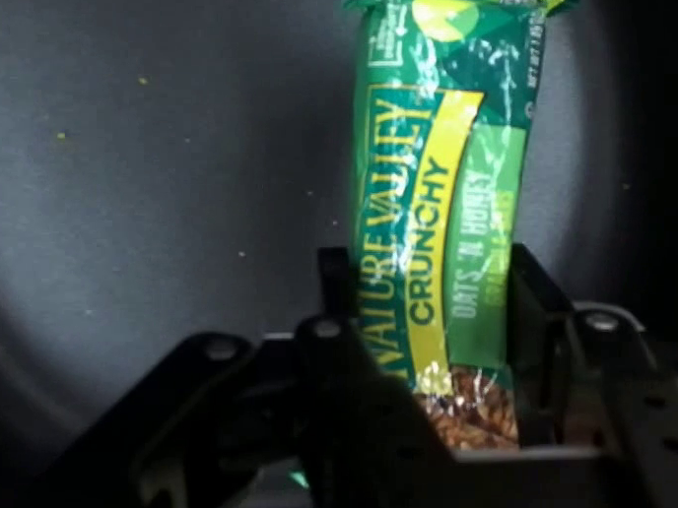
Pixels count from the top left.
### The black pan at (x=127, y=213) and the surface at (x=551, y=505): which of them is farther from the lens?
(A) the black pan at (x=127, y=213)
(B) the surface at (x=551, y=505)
A

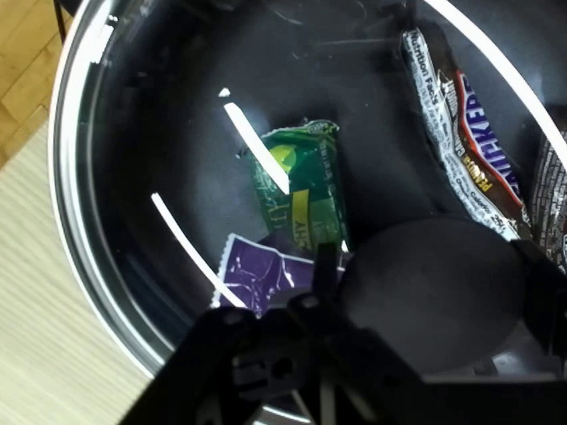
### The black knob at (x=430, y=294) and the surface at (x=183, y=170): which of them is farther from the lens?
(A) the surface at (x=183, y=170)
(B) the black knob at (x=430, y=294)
A

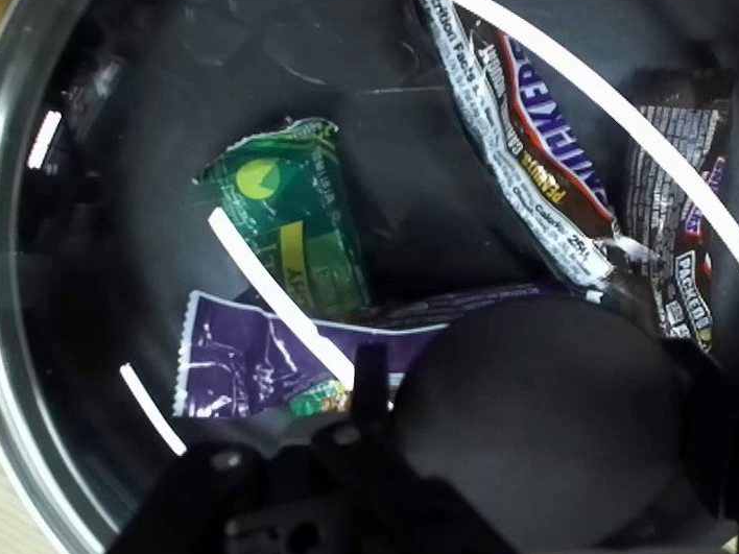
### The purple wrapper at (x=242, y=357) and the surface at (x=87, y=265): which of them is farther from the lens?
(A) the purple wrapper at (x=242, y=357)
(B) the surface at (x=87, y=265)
B

